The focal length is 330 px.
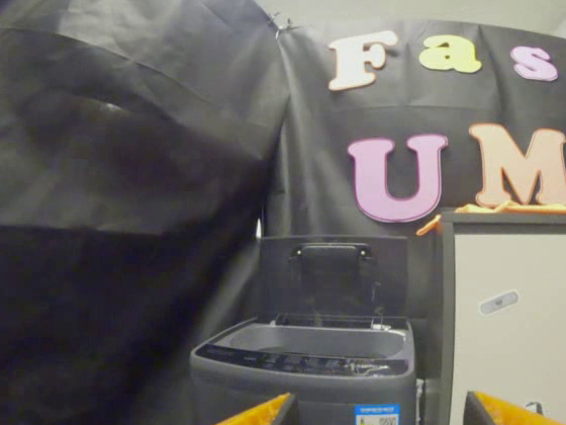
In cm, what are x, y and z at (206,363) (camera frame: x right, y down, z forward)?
(-14.4, 27.2, 48.9)

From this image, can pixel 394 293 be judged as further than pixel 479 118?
No

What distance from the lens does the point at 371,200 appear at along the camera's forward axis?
101.8 centimetres

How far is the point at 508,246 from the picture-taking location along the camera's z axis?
1.194 feet

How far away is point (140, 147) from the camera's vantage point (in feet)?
2.006

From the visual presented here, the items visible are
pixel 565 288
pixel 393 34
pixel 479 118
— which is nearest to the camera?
pixel 565 288

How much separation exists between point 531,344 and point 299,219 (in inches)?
31.49

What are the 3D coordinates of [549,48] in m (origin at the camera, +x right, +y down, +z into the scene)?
(0.978, -0.869, 0.882)

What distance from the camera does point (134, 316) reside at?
610 millimetres

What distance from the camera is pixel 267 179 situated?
1030 millimetres

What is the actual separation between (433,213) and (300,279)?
0.474 metres

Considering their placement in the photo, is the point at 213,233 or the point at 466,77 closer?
the point at 213,233

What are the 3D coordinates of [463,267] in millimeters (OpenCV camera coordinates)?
(235, 80, 382)

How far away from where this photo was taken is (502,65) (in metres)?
0.931

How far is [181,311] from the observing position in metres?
0.725

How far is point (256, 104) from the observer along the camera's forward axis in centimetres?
100.7

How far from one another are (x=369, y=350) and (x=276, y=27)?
140.1 cm

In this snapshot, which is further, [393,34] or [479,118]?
[393,34]

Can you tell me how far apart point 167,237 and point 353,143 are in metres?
0.682

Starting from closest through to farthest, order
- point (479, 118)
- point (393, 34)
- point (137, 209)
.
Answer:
point (137, 209)
point (479, 118)
point (393, 34)

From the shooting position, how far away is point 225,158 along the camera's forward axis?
849 mm

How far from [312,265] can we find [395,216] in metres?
0.371

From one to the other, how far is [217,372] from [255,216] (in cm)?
59.0
